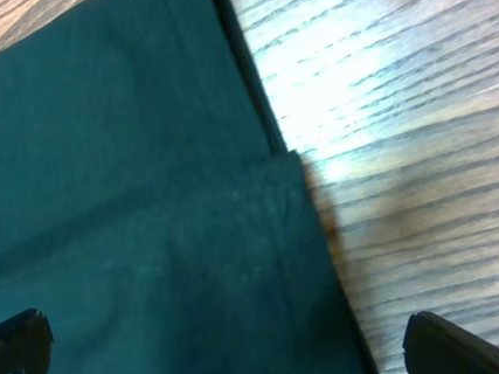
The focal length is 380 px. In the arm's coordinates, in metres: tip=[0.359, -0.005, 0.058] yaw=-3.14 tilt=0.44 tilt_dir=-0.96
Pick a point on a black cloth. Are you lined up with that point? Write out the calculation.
Black cloth: pixel (81, 193)
Spot straight below the gripper: (269, 264)
Error right in the picture ≈ -0.093 m
Error up in the picture ≈ 0.028 m
Picture right, in the arm's axes = (cos(yaw), sin(yaw)) = (cos(-3.14), sin(-3.14)) = (-1.000, -0.002)
Picture up, in the arm's axes = (-sin(yaw), cos(yaw)) = (0.002, -1.000)
Move = error right · picture right + error up · picture up = -0.093 · (-1.000, -0.002) + 0.028 · (0.002, -1.000) = (0.093, -0.028) m
Goal = tip + move = (0.359, -0.005) + (0.093, -0.028) = (0.452, -0.033) m
Length of the move = √(0.093² + (-0.028)²) = 0.097 m
Lined up (within 0.02 m)? 0.097 ≥ 0.02, so no
